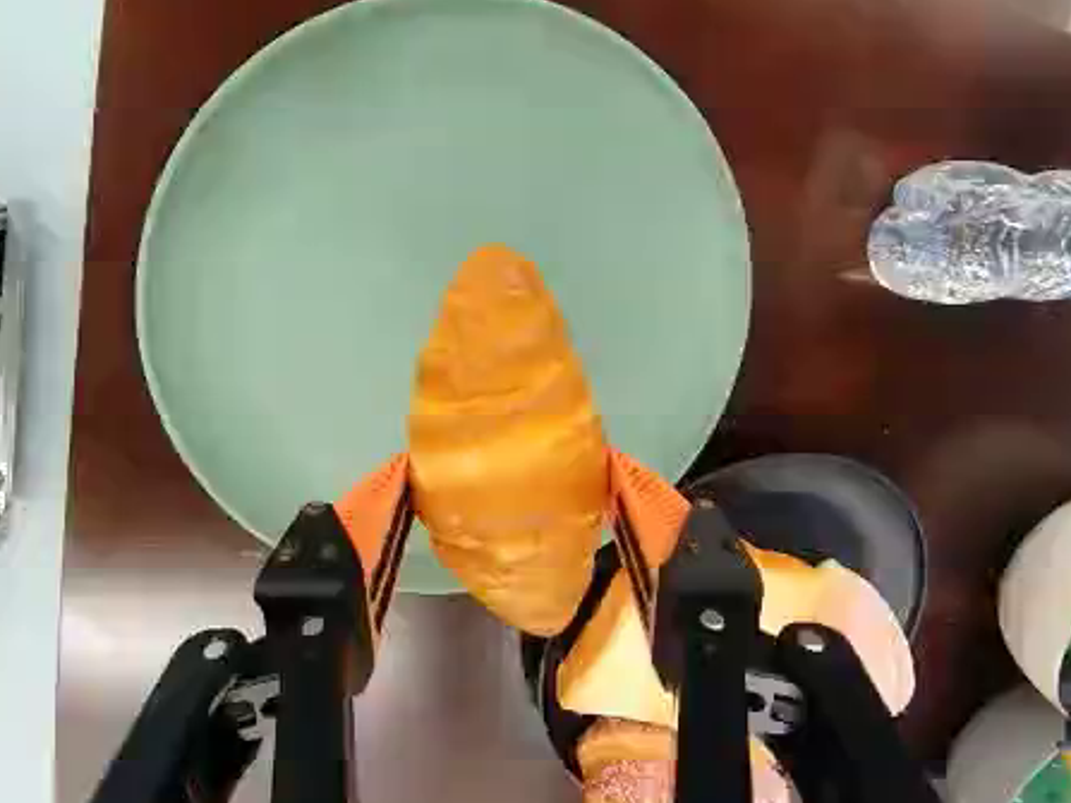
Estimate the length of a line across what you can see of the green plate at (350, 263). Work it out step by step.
True size: about 24.0 cm
Endpoints: (137, 298), (738, 201)
Size in the image = sqrt((738 - 137)^2 + (298 - 201)^2) = 609 px
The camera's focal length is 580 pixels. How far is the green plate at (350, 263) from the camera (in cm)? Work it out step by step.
Distance = focal length * true size / size in the image = 580 * 24.0 / 609 = 22.9 cm
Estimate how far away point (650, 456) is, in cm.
28.1
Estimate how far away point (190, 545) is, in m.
0.259
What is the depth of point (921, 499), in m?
0.358
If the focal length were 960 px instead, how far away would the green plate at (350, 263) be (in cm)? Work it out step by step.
Distance = focal length * true size / size in the image = 960 * 24.0 / 609 = 37.8 cm
